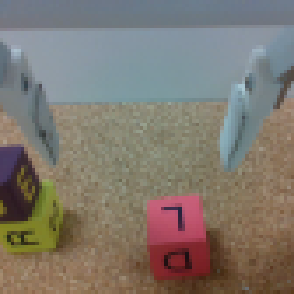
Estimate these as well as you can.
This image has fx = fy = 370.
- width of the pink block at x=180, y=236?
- The true width of the pink block at x=180, y=236 is 3.1 centimetres.
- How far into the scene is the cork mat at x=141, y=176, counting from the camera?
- From where the picture was taken, the cork mat at x=141, y=176 is about 29.5 centimetres away.
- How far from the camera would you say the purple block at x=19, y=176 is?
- The purple block at x=19, y=176 lies at roughly 22.0 centimetres from the camera.
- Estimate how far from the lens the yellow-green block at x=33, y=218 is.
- The distance between the lens and the yellow-green block at x=33, y=218 is 23.2 centimetres.
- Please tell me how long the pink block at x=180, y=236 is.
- The maximum extent of the pink block at x=180, y=236 is roughly 4.5 centimetres.
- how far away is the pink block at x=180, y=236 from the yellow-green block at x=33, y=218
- The distance separating the yellow-green block at x=33, y=218 and the pink block at x=180, y=236 is roughly 9.4 centimetres.
